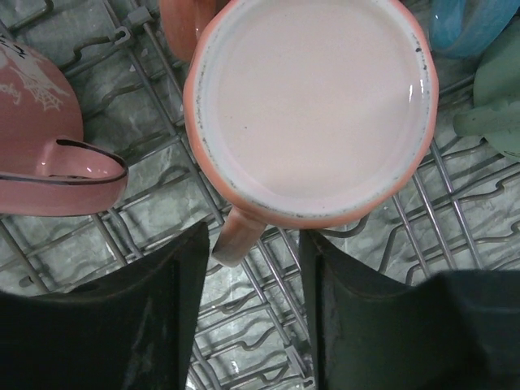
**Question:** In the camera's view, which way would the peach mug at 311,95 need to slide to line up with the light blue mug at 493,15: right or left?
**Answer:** right

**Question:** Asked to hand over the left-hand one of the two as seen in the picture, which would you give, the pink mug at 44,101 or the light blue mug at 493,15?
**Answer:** the pink mug

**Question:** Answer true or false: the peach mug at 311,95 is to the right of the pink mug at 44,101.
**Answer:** true

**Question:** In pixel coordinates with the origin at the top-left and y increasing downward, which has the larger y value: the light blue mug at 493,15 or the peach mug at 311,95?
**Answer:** the peach mug

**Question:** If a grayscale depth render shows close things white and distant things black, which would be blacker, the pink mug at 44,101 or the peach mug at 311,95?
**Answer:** the pink mug

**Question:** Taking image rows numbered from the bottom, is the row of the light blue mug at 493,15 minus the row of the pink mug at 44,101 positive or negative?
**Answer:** positive

